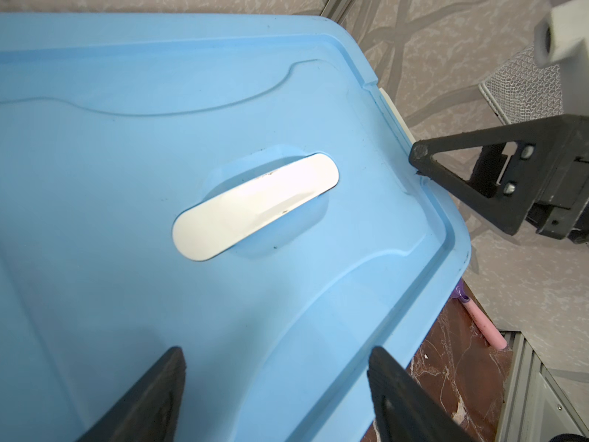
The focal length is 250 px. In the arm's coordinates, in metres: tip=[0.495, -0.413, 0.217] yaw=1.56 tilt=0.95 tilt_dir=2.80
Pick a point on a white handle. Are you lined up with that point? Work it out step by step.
White handle: pixel (254, 206)
Going straight down, the gripper lands at: (255, 359)
Gap right in the image: about -0.004 m
Gap up in the image: about 0.069 m
Image right, in the arm's axes = (cos(yaw), sin(yaw)) = (cos(1.56), sin(1.56)) = (0.011, 1.000)
Image up, in the arm's axes = (-sin(yaw), cos(yaw)) = (-1.000, 0.011)
Move = gap right * image right + gap up * image up = -0.004 * (0.011, 1.000) + 0.069 * (-1.000, 0.011) = (-0.069, -0.003) m
Target = tip + move = (0.495, -0.413) + (-0.069, -0.003) = (0.426, -0.416) m
Length of the move = sqrt((-0.069)^2 + (-0.003)^2) = 0.069 m
Lined up (within 0.02 m)? 0.069 >= 0.02, so no
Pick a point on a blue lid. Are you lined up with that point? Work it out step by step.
Blue lid: pixel (116, 153)
Going straight down, the gripper lands at: (255, 359)
Gap right in the image: about -0.071 m
Gap up in the image: about 0.080 m
Image right, in the arm's axes = (cos(yaw), sin(yaw)) = (cos(1.56), sin(1.56)) = (0.011, 1.000)
Image up, in the arm's axes = (-sin(yaw), cos(yaw)) = (-1.000, 0.011)
Move = gap right * image right + gap up * image up = -0.071 * (0.011, 1.000) + 0.080 * (-1.000, 0.011) = (-0.081, -0.070) m
Target = tip + move = (0.495, -0.413) + (-0.081, -0.070) = (0.414, -0.483) m
Length of the move = sqrt((-0.081)^2 + (-0.070)^2) = 0.107 m
Lined up (within 0.02 m)? 0.107 >= 0.02, so no
